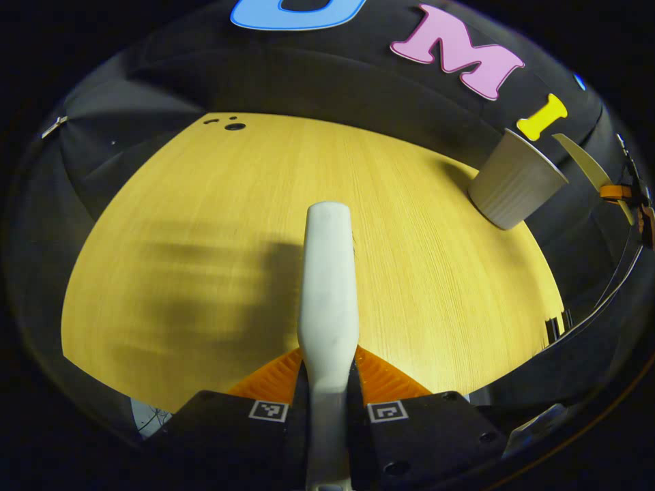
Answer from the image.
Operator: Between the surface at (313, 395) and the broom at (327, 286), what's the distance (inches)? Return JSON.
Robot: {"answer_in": 2.8}
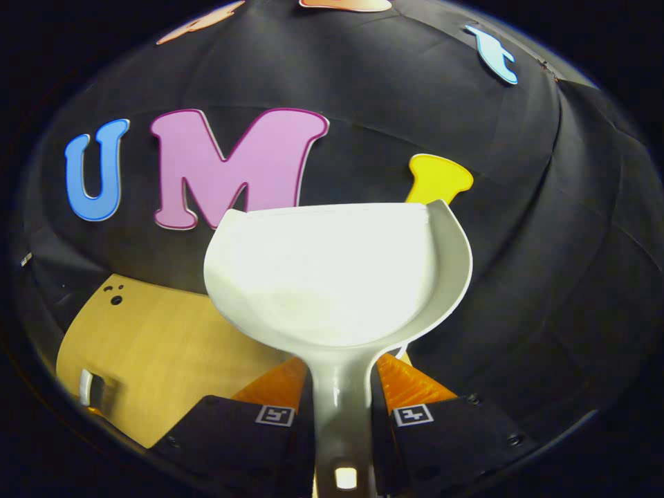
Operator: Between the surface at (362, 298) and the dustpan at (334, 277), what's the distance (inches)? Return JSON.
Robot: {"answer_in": 1.2}
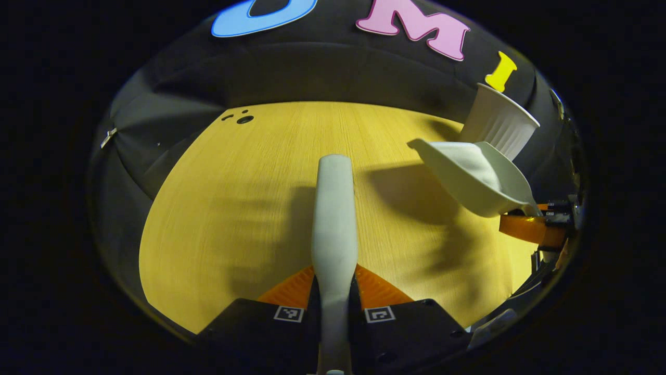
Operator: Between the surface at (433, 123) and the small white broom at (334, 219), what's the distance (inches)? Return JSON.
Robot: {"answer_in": 23.6}
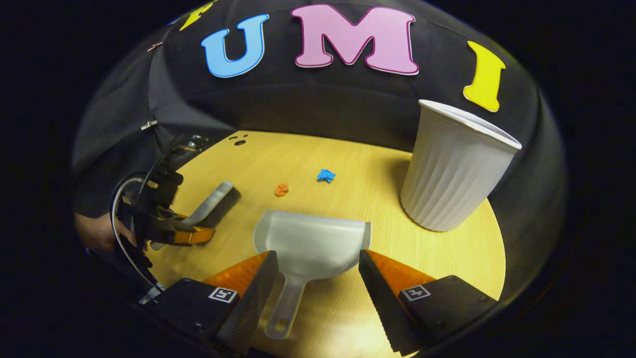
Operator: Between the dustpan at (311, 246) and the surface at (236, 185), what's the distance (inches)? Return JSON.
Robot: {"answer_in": 11.1}
